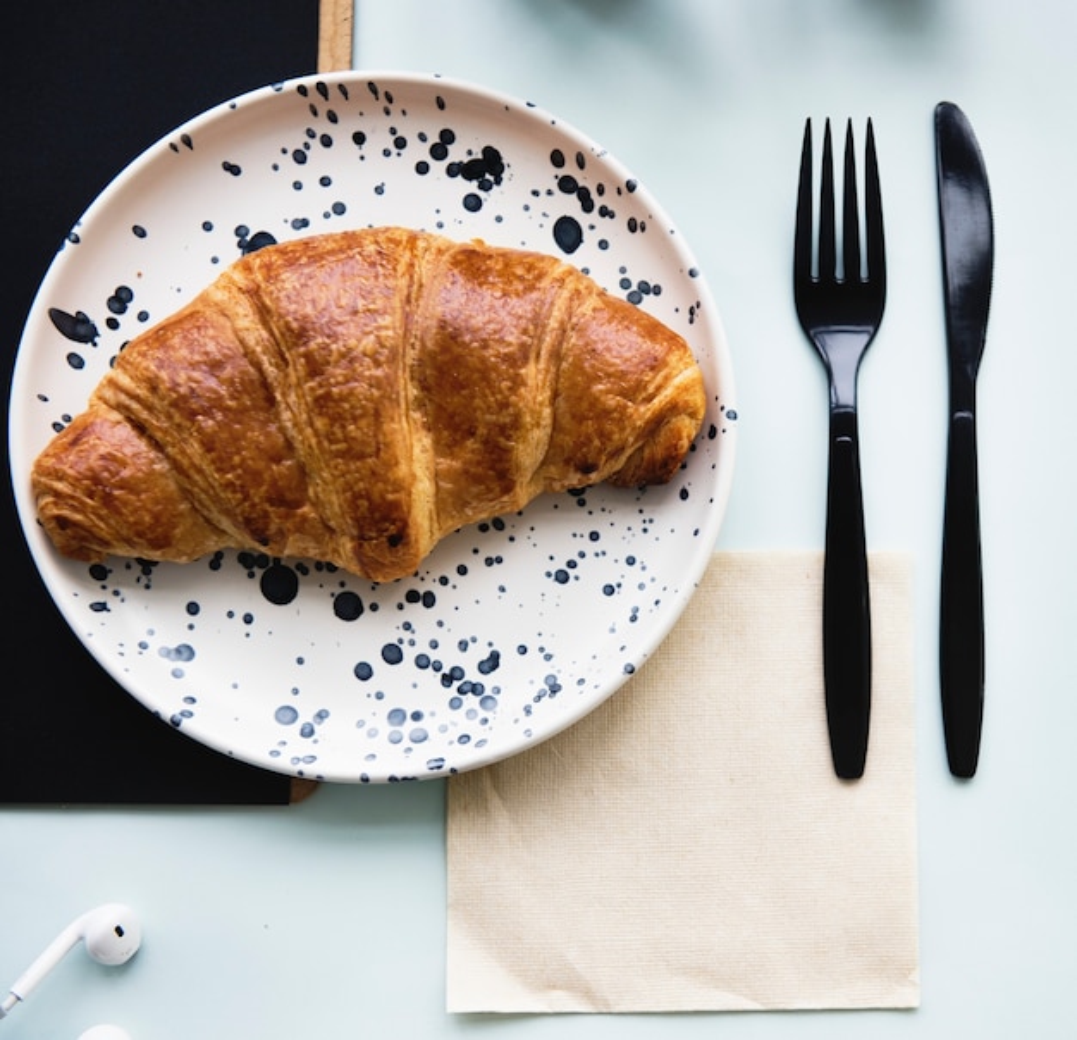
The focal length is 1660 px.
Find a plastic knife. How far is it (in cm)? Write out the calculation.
Position in the image: (960, 438)
Edge pixels: (960, 112), (960, 773)
Size in the image = 773 - 112 = 661 px
Real size ≈ 17.9 cm
Distance from the camera = focal length * real size / size in the image = 1660 * 17.9 / 661 = 45.0 cm
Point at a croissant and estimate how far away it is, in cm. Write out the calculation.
Position in the image: (367, 403)
Edge pixels: (36, 465), (687, 352)
Size in the image = sqrt((687 - 36)^2 + (465 - 352)^2) = 661 px
Real size ≈ 16.4 cm
Distance from the camera = focal length * real size / size in the image = 1660 * 16.4 / 661 = 41.2 cm
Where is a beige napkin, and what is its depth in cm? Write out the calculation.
Position in the image: (702, 825)
Edge pixels: (451, 1008), (909, 674)
Size in the image = sqrt((909 - 451)^2 + (1008 - 674)^2) = 567 px
Real size ≈ 15.2 cm
Distance from the camera = focal length * real size / size in the image = 1660 * 15.2 / 567 = 44.5 cm
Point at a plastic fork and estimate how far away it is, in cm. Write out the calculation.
Position in the image: (840, 346)
Edge pixels: (830, 124), (850, 775)
Size in the image = sqrt((850 - 830)^2 + (775 - 124)^2) = 651 px
Real size ≈ 17.4 cm
Distance from the camera = focal length * real size / size in the image = 1660 * 17.4 / 651 = 44.4 cm
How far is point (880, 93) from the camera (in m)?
0.458
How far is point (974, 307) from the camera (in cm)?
45.0
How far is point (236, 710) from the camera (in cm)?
43.3
